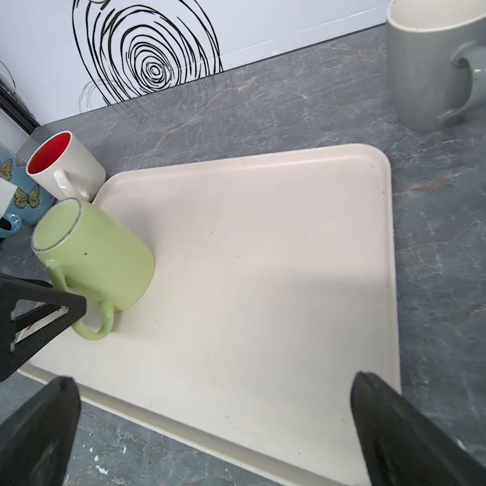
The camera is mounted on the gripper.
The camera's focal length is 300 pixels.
Q: Which half of the photo could be discarded by mistake without losing the green mug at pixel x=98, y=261, right or left?
A) left B) right
A: B
Q: Which border of the image, right or left, is farther from the green mug?
A) left B) right
A: B
